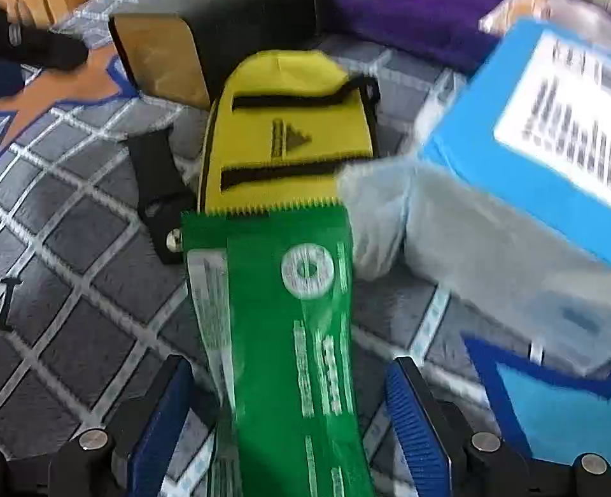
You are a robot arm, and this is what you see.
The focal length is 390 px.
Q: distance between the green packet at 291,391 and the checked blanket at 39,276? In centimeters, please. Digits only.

13.0

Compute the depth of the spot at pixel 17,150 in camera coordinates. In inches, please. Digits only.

8.3

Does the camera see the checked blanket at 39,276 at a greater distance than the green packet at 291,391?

yes

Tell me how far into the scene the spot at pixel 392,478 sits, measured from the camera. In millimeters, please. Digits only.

102

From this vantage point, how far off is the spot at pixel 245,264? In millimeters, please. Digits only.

121

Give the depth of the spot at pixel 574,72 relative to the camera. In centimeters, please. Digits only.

12.6

